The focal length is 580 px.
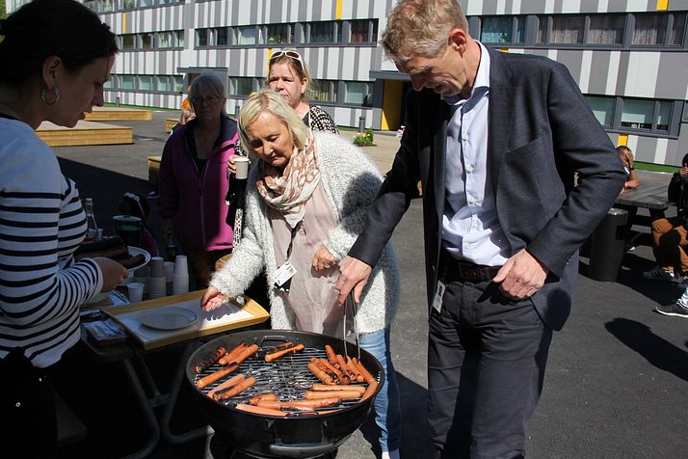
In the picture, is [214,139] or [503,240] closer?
[503,240]

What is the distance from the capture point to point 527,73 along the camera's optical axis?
2.02 meters

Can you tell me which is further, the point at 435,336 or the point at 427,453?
the point at 427,453

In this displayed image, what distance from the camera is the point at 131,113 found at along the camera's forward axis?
1152 inches

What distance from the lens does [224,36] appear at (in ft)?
128

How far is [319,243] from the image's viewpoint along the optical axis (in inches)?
112

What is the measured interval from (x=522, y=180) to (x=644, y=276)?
6324mm

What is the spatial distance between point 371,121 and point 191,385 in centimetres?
2924

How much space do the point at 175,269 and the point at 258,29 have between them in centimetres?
3568

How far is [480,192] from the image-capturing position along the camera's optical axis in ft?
7.14

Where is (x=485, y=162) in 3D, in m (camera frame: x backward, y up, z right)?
(-2.15, 0.25, 0.52)

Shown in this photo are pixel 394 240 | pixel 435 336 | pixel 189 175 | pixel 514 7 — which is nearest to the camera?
pixel 435 336

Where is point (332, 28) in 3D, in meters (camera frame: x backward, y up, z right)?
(-32.07, 11.05, -0.61)

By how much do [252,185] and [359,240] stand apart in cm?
71

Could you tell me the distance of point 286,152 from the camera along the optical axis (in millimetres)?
2744

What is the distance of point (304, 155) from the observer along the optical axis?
2.76m

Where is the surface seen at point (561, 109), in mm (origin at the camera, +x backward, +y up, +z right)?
(-1951, 401, 726)

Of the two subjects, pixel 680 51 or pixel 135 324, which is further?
pixel 680 51

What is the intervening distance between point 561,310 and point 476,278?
1.09 feet

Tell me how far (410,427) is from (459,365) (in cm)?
140

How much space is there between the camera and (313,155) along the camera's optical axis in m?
2.79

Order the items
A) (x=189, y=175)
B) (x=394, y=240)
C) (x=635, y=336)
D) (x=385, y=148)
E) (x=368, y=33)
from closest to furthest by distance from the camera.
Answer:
1. (x=189, y=175)
2. (x=635, y=336)
3. (x=394, y=240)
4. (x=385, y=148)
5. (x=368, y=33)

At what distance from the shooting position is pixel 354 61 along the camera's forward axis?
101ft
